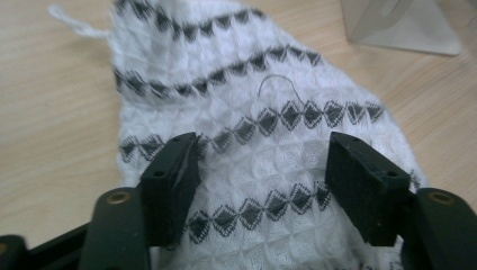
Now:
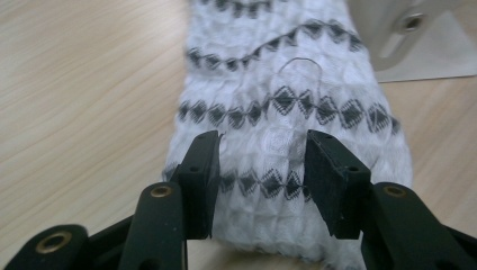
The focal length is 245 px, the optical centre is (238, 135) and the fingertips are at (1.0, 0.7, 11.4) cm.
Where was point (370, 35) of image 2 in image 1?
out of view
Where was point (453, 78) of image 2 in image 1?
[436, 54]
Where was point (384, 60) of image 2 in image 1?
[382, 20]
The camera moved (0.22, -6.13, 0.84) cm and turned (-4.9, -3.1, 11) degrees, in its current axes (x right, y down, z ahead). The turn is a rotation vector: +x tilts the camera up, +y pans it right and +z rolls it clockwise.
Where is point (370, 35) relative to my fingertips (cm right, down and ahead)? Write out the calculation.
Same point in image 1: out of view, so can't triangulate
Estimated depth: about 12.0 cm
Right of the camera = (x - centre x) * depth / focal length = (370 - 238) * 12.0 / 245 = 6.5 cm
Down from the camera = (y - centre y) * depth / focal length = (35 - 135) * 12.0 / 245 = -4.9 cm
Offset = (right, down, depth) - fingertips = (6.5, -4.9, 12.0) - (1.0, 0.7, 11.4) = (5.5, -5.6, 0.6) cm
Between the fingers? no
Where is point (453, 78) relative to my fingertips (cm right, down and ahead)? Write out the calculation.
Same point in image 1: (436, 54)
Lens distortion: small
With the camera's turn undone = (436, 54) rotated by (4.9, 3.1, -11) degrees = (444, -16)
Parallax in y = -16 - 78 = -94 px
Pixels from centre = -16 - 135 = -151 px
Depth = (focal length * move down - pixels from centre * move ahead) / parallax = (245 * (-6.13) - (-151) * 0.84) / (-94) = (-1501.85 - (-126.84)) / (-94) = -1375.01 / (-94) = 14.6 cm
Right of the camera: about 13.0 cm
Down from the camera: about -3.4 cm
Offset = (right, down, depth) - fingertips = (13.0, -3.4, 14.6) - (1.0, 0.7, 11.4) = (12.0, -4.1, 3.2) cm
Between the fingers? no
